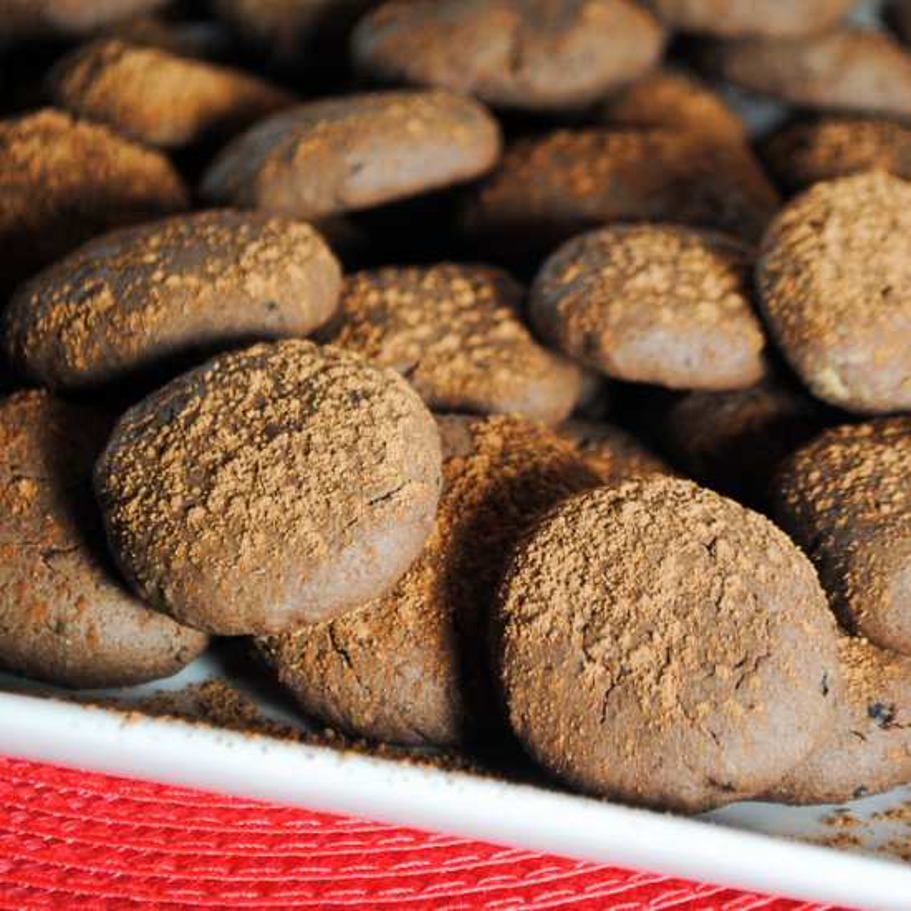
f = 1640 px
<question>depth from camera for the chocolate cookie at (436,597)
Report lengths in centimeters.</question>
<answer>roughly 25.9 centimetres</answer>
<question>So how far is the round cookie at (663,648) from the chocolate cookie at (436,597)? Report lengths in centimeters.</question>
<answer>roughly 4.0 centimetres</answer>
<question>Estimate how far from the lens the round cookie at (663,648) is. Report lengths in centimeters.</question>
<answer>roughly 23.9 centimetres</answer>
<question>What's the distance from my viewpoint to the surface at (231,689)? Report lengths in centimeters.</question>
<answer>roughly 26.5 centimetres</answer>
